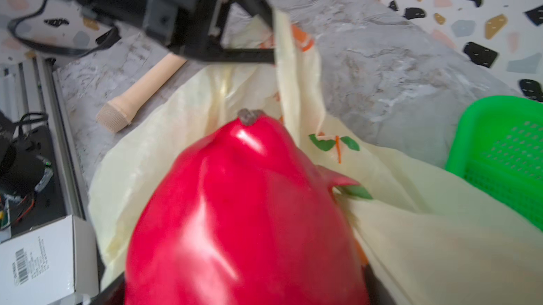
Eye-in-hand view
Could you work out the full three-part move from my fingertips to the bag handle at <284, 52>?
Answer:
2.6 cm to the right, 6.6 cm up and 11.9 cm forward.
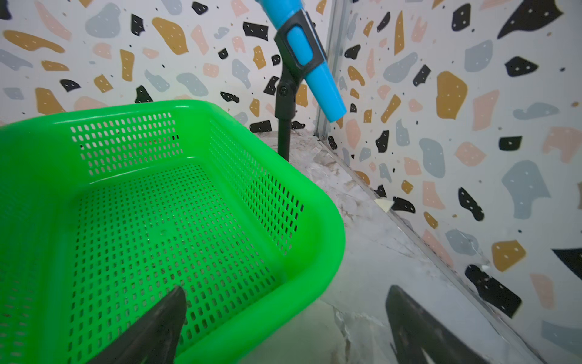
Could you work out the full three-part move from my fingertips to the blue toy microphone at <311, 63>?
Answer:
2.7 cm to the right, 9.4 cm up and 15.8 cm forward.
